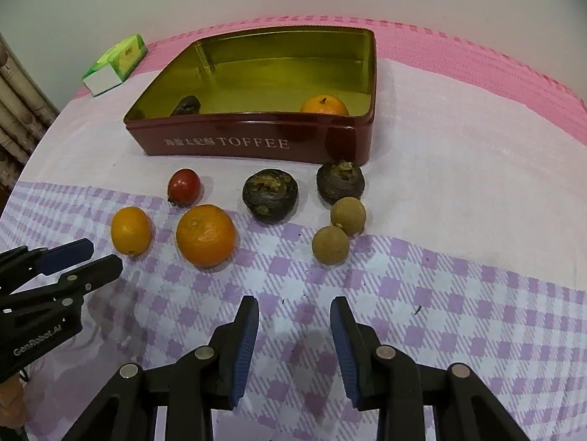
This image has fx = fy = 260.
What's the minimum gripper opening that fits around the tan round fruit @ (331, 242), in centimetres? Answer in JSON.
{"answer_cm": 2.3}

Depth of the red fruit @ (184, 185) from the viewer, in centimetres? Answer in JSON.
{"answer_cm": 18.5}

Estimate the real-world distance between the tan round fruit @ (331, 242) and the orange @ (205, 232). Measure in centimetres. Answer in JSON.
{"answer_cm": 7.8}

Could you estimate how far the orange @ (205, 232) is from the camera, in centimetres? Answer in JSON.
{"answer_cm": 15.6}

